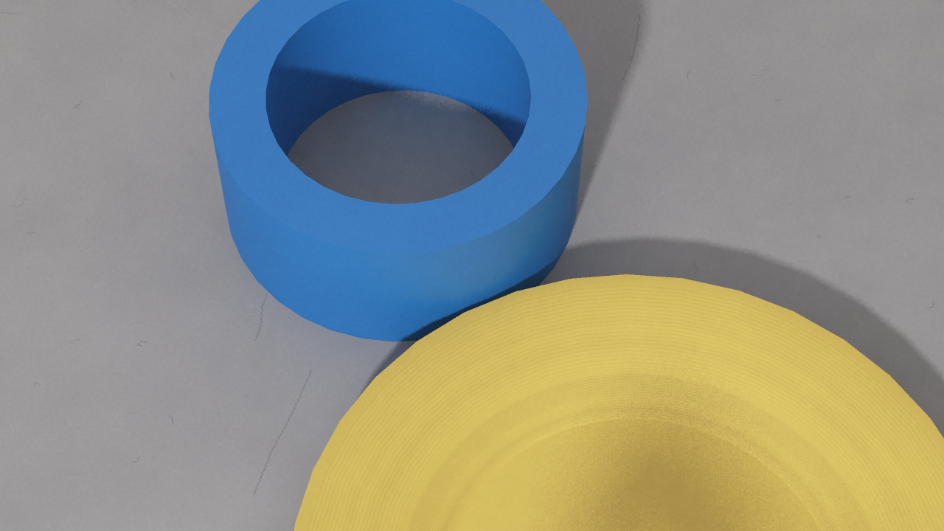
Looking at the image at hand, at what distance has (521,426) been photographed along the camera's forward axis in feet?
1.75

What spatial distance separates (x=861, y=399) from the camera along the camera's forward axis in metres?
0.53

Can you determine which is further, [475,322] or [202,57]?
[202,57]

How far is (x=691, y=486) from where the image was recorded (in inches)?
20.69

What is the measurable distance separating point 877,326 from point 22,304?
253mm

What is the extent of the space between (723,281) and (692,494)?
7.3cm

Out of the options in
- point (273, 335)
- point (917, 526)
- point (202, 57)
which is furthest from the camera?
point (202, 57)

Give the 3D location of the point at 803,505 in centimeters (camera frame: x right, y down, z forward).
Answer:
(9.2, 6.6, 52.3)

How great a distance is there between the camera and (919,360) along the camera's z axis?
55.2 centimetres

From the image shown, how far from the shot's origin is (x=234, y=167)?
528 mm

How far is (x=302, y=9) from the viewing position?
558 mm

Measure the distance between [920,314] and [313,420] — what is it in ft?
0.60

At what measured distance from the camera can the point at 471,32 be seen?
56.8 cm

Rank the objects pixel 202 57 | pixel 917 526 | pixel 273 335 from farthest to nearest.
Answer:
pixel 202 57
pixel 273 335
pixel 917 526

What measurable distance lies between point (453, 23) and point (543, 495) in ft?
0.48

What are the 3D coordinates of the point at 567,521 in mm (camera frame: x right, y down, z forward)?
(26, 70, 520)

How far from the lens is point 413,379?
530 mm

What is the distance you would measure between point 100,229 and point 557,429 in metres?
0.15

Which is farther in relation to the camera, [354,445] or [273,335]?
[273,335]

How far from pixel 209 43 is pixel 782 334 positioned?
0.21m

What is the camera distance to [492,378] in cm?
53.4

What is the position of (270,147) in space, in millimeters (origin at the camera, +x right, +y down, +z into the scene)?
(-57, -33, 531)

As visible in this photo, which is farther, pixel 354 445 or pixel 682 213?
pixel 682 213
